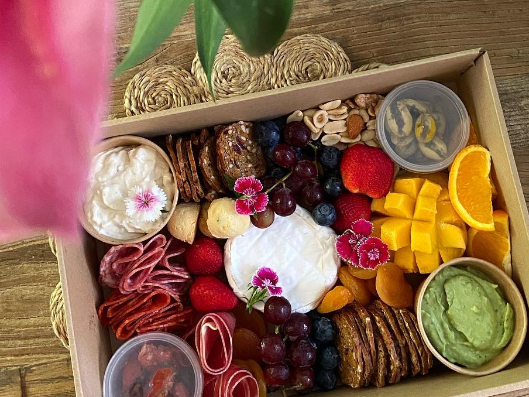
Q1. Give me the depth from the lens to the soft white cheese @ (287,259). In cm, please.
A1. It's roughly 82.2cm from the lens.

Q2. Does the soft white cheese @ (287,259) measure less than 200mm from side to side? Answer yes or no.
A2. yes

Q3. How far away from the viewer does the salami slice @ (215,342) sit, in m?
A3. The camera is 0.804m from the salami slice @ (215,342).

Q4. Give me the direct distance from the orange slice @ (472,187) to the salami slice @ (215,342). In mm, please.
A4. About 218mm apart.

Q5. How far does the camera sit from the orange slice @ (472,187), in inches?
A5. It's roughly 31.4in from the lens.

